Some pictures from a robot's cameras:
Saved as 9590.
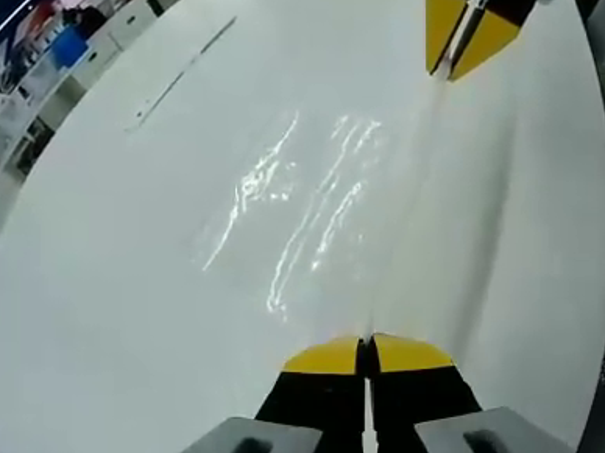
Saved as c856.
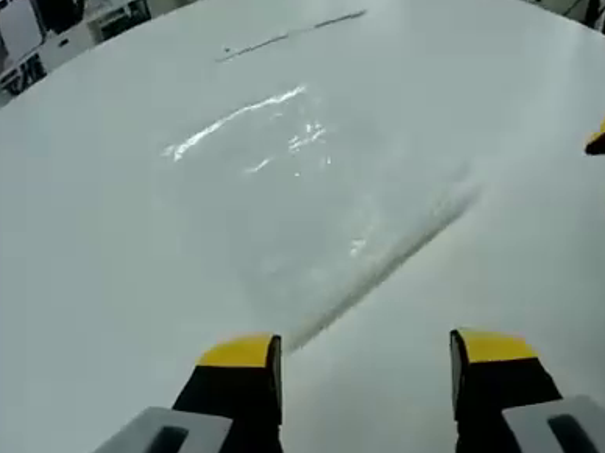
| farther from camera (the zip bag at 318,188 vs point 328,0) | point 328,0 |
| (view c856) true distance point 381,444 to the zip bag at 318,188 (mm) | 184 |
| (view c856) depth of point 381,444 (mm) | 138 |
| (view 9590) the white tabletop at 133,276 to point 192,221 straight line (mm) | 92 |
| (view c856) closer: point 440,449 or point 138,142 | point 440,449 |
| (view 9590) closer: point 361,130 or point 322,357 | point 322,357 |
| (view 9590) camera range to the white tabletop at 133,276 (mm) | 313 |
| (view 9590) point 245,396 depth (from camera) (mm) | 206 |
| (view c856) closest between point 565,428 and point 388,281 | point 565,428 |
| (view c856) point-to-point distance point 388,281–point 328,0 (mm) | 656 |
